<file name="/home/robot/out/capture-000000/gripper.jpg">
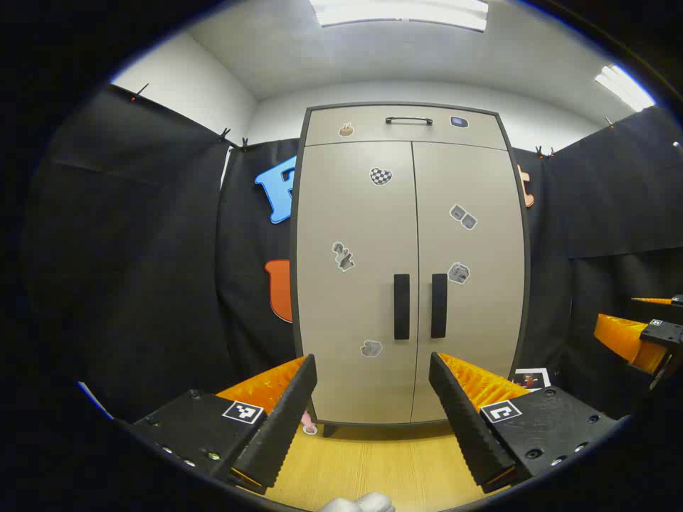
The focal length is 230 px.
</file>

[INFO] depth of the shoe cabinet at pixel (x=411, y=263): 0.424 m.
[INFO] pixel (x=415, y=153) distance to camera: 0.431 m.
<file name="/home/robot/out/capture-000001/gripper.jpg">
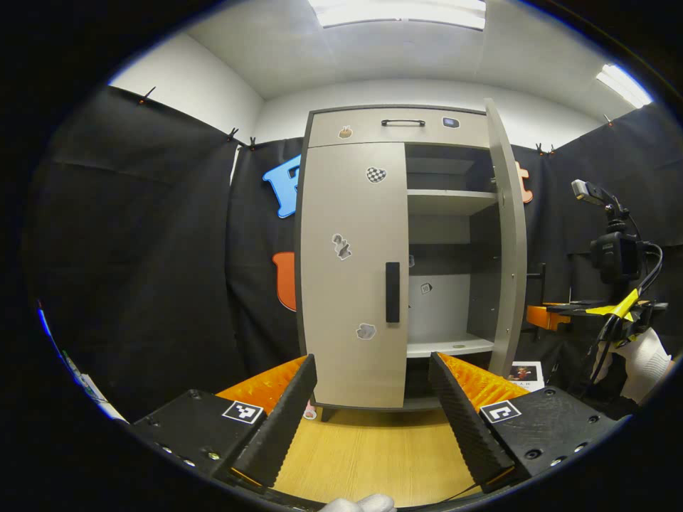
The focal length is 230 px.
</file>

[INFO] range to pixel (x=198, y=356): 0.734 m.
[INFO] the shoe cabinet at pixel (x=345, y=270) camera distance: 0.498 m.
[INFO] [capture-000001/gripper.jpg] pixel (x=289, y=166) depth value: 0.989 m.
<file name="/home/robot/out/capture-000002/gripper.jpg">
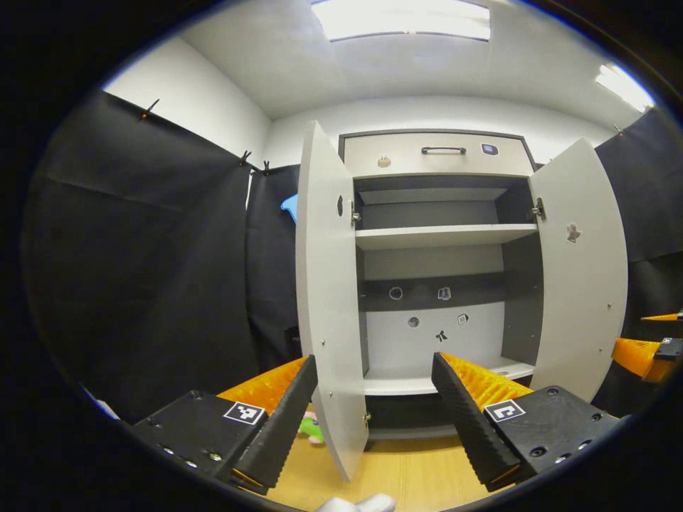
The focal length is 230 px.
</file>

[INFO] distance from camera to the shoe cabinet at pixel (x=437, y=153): 0.395 m.
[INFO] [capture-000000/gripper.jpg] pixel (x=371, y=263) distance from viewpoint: 0.434 m.
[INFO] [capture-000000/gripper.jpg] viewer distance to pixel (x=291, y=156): 0.937 m.
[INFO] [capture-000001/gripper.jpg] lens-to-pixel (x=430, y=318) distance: 0.731 m.
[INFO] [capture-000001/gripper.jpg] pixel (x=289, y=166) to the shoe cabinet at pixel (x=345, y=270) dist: 0.757 m.
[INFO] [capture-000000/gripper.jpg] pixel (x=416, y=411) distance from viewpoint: 0.415 m.
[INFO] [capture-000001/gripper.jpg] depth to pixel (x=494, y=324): 0.471 m.
